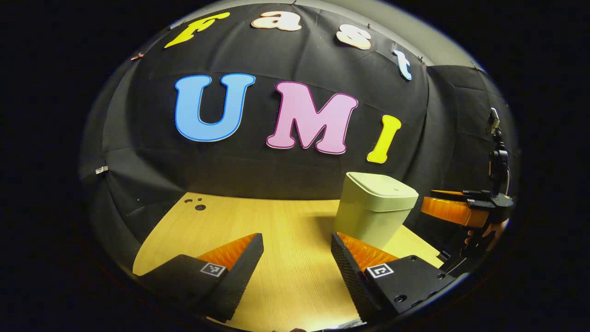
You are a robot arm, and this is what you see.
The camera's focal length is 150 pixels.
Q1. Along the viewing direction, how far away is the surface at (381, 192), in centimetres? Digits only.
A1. 30.9

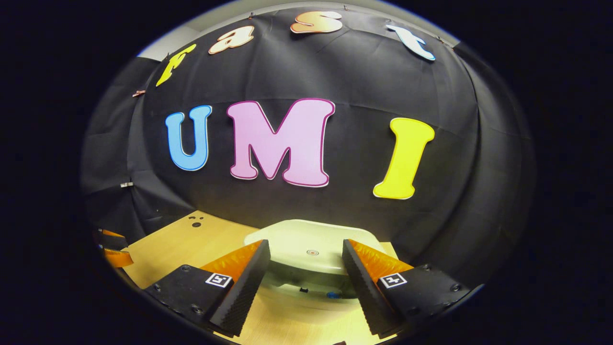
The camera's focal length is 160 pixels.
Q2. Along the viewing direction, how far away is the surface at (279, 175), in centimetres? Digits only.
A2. 49.0

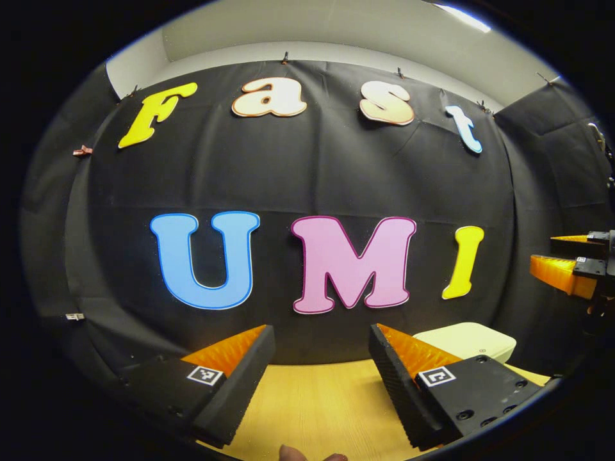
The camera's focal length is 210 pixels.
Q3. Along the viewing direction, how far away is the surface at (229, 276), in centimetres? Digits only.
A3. 48.5

